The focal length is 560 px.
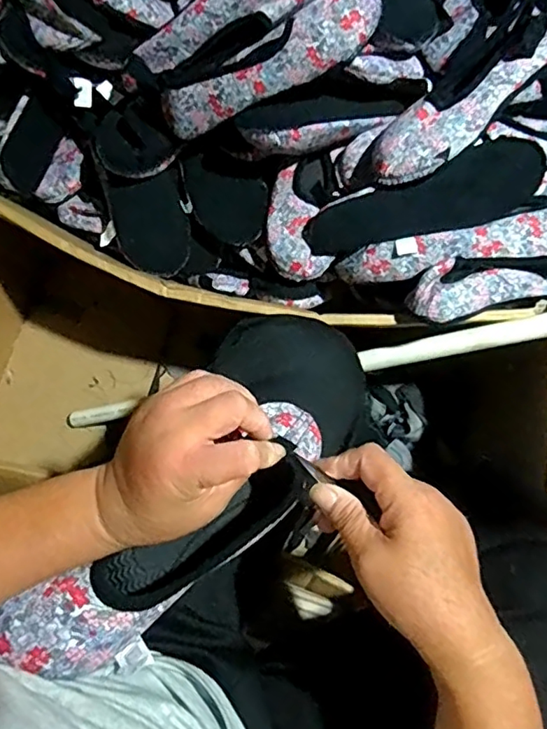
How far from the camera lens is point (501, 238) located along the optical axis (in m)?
0.593

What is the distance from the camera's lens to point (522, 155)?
60.6cm

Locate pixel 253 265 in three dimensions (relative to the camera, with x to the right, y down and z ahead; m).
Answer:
(-0.025, -0.126, 0.705)

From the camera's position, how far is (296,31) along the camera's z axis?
0.565 metres

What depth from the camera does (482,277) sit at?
1.910ft

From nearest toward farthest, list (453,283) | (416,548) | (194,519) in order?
(416,548) < (194,519) < (453,283)

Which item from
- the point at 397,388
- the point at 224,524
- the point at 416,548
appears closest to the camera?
the point at 416,548

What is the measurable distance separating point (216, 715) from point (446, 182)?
54.5 centimetres

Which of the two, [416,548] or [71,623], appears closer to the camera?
[416,548]

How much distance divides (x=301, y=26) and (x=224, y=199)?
0.706ft

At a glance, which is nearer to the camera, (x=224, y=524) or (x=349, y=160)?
(x=224, y=524)

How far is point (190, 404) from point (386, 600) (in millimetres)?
157

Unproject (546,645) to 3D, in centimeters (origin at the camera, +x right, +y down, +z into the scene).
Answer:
(17.5, 18.0, 36.1)

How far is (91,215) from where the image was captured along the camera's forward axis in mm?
739

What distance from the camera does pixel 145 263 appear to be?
2.348 ft

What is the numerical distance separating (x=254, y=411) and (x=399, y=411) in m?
0.479

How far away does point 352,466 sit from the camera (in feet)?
1.146

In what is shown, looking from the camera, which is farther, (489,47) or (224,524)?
(489,47)

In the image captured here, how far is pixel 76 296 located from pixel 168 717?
0.643 m

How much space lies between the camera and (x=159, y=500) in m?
0.325

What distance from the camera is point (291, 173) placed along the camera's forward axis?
678 millimetres

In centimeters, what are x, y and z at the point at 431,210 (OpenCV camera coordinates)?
(18.1, -17.5, 63.3)

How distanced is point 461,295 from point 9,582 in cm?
46.5
